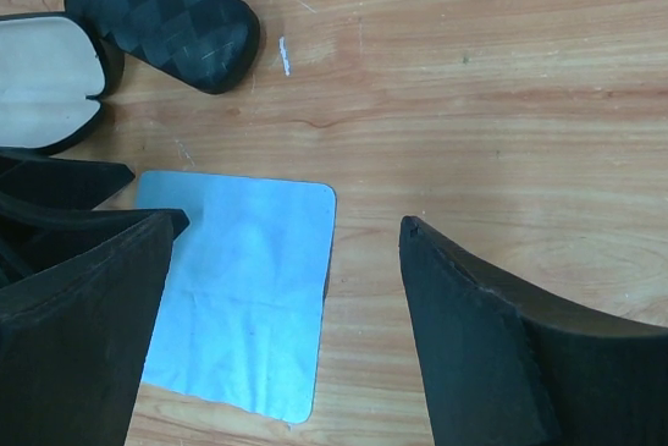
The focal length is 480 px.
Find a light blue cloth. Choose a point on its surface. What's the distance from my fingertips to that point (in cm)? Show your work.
Where the fingertips would meet: pixel (283, 228), depth ≈ 14.9 cm
Light blue cloth: pixel (238, 321), depth ≈ 28.2 cm
Ahead = object depth − fingertip depth = 28.2 − 14.9 = 13.3 cm
Right of the fingertips ≈ -3.3 cm
Down from the fingertips ≈ 7.4 cm
Distance = √(ahead² + right² + down²) = √(13.3² + (-3.3)² + 7.4²) = 15.6 cm
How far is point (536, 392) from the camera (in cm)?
6.3
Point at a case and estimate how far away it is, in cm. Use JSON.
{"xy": [37, 71], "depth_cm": 35.3}
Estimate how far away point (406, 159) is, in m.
0.261
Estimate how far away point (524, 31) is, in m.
0.249
